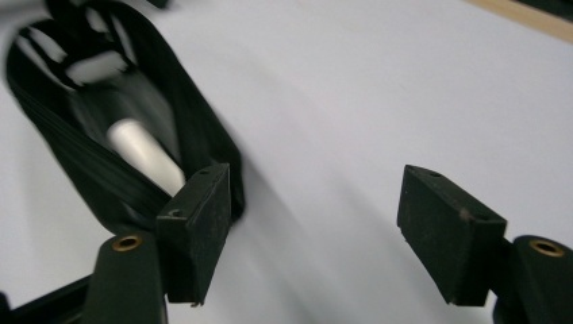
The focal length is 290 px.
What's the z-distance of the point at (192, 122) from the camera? 13.6 centimeters, roughly.
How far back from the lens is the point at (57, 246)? Roughly 17.4 centimeters from the viewpoint.
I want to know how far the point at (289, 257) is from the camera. It's 16.7 centimeters away.
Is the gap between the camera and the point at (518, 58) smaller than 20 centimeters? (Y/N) N
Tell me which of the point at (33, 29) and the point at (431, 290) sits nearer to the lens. Looks like the point at (431, 290).
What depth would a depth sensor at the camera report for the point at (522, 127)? Roughly 22.2 centimeters from the viewpoint.
